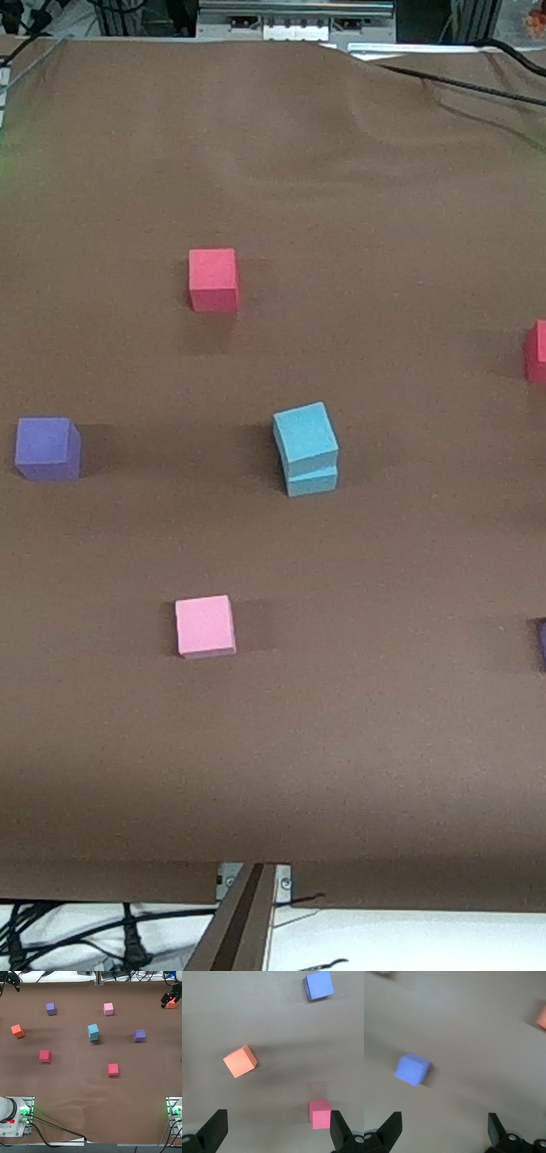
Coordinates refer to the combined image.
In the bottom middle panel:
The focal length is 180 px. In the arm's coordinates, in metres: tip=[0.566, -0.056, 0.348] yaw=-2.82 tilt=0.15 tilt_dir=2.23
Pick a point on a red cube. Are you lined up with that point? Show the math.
Red cube: at (319, 1113)
Going straight down, the gripper lands at: (280, 1041)
Error right in the picture ≈ 0.106 m
Error up in the picture ≈ -0.203 m
Picture right, in the arm's axes = (cos(yaw), sin(yaw)) = (cos(-2.82), sin(-2.82)) = (-0.949, -0.316)
Picture up, in the arm's axes = (-sin(yaw), cos(yaw)) = (0.316, -0.949)
Move = error right × picture right + error up × picture up = 0.106 × (-0.949, -0.316) + (-0.203) × (0.316, -0.949) = (-0.165, 0.159) m
New position = tip + move = (0.566, -0.056) + (-0.165, 0.159) = (0.401, 0.103) m
Distance to move = √((-0.165)² + 0.159²) = 0.229 m
Lined up (within 0.02 m)? 0.229 ≥ 0.02, so no
